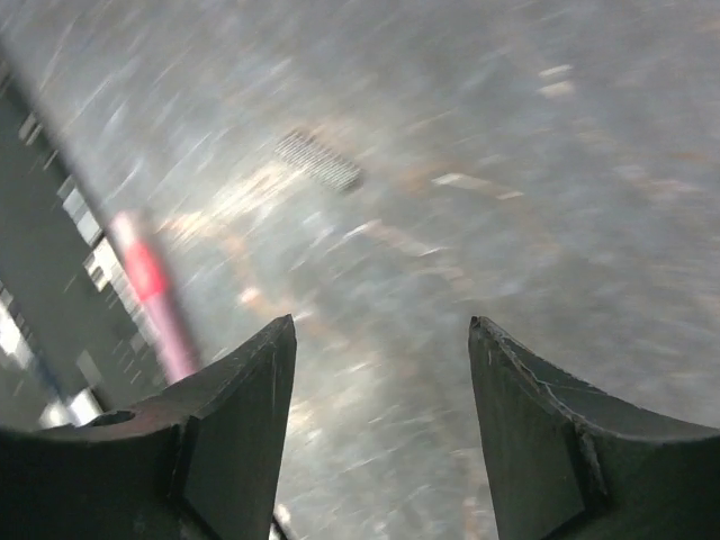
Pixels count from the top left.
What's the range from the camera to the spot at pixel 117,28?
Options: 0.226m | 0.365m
0.226m
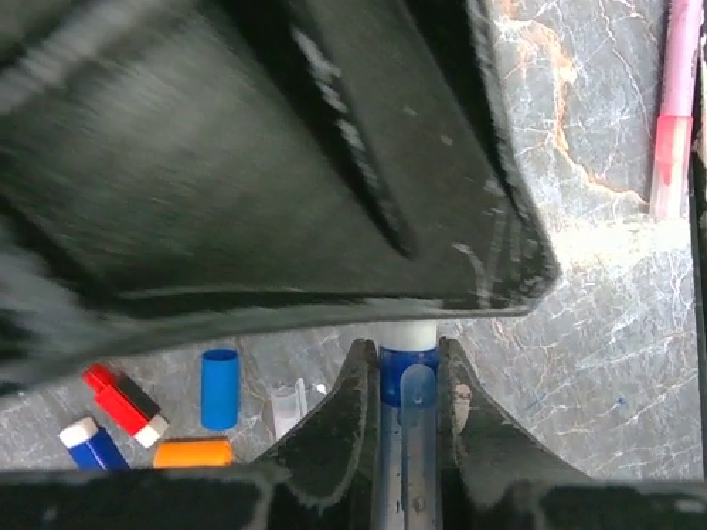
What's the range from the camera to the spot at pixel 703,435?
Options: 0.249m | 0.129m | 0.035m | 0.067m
0.249m
